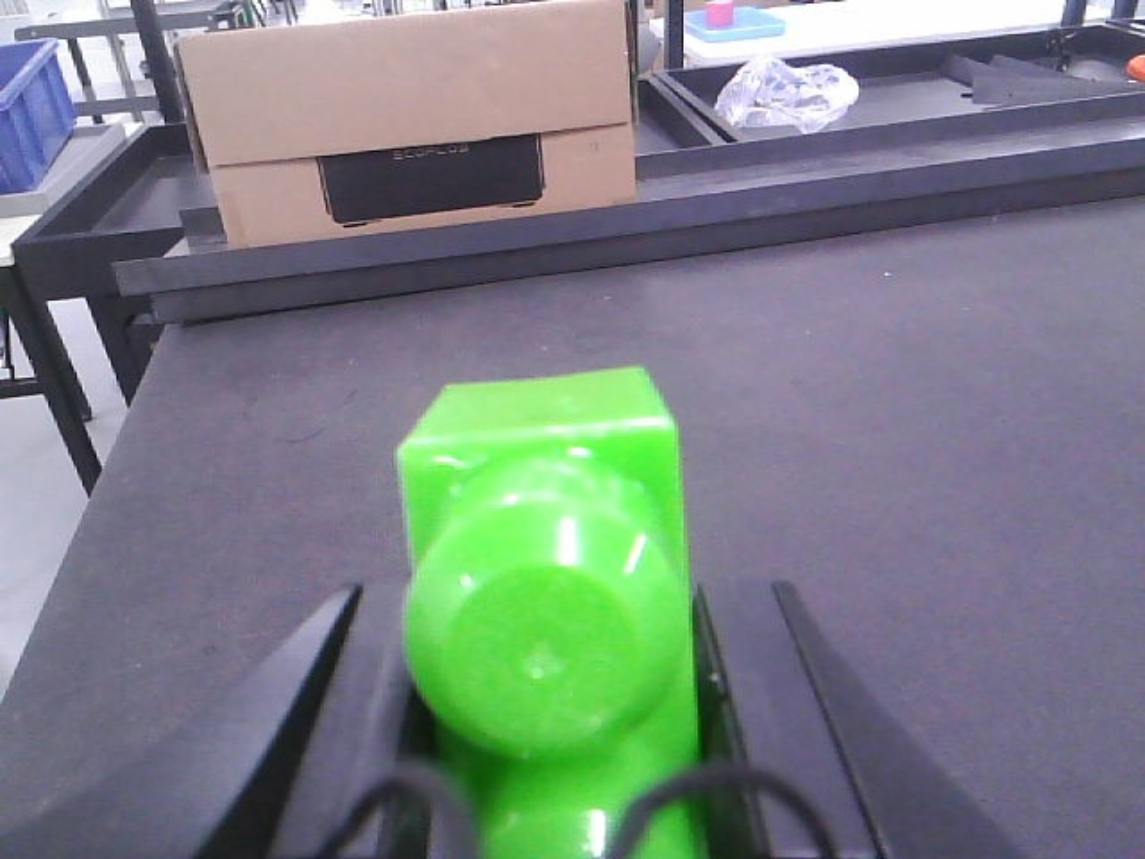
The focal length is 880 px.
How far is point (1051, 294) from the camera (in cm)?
93.7
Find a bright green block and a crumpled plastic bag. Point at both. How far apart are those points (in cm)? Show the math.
Bright green block: at (546, 539), depth ~ 8.6 cm
Crumpled plastic bag: at (779, 90), depth ~ 189.7 cm
Gap across the image ~ 81.3 cm
Depth gap = 189.7 - 8.6 = 181.1 cm
Distance = sqrt(gap across the image**2 + depth gap**2) = sqrt(81.3**2 + 181.1**2) = 198.5 cm
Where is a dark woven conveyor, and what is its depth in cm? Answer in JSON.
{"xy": [895, 394], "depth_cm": 80.1}
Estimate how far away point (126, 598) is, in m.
0.65
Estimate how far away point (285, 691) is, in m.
0.09
